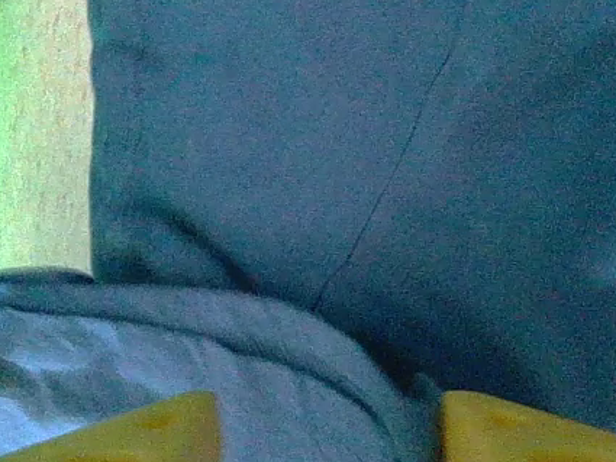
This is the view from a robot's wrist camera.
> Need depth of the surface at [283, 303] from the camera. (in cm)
16.9
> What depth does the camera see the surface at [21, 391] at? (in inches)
7.5
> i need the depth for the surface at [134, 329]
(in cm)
18.2
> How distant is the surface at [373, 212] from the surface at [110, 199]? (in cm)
12.3
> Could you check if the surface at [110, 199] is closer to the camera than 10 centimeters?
No.
